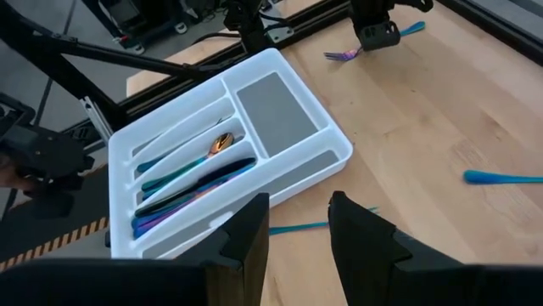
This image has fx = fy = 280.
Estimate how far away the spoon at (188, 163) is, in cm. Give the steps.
Actual size ≈ 19.2 cm
Edges: (144, 191), (233, 136)
Apparent size = √((233 − 144)² + (191 − 136)²) = 105 px
Distance from the camera = focal length × actual size / apparent size = 280 × 19.2 / 105 = 51.2 cm
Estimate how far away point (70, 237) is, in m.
1.627
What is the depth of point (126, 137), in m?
0.559
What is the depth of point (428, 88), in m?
0.449
